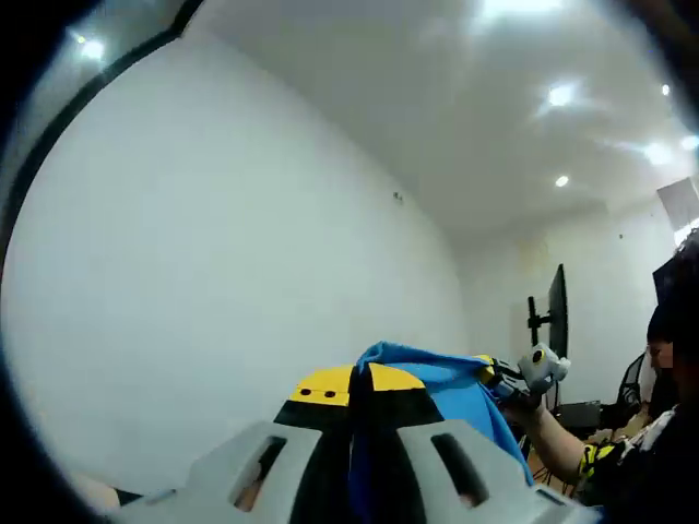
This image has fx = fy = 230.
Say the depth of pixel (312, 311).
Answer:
The depth is 75.0 cm.
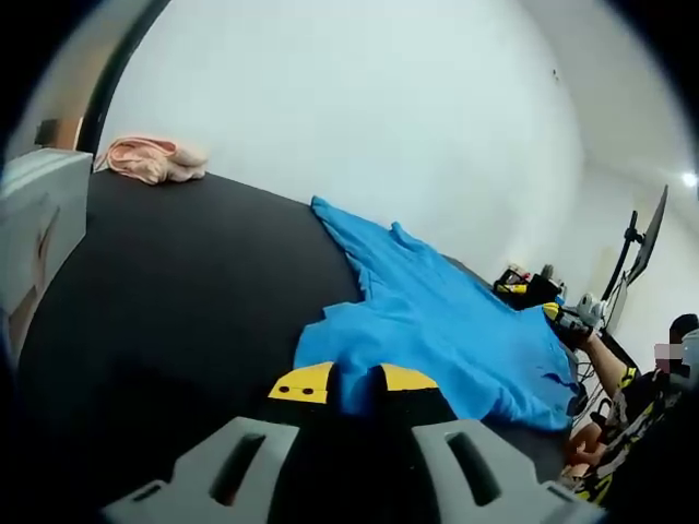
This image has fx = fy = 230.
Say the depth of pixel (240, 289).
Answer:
The depth is 15.2 cm.
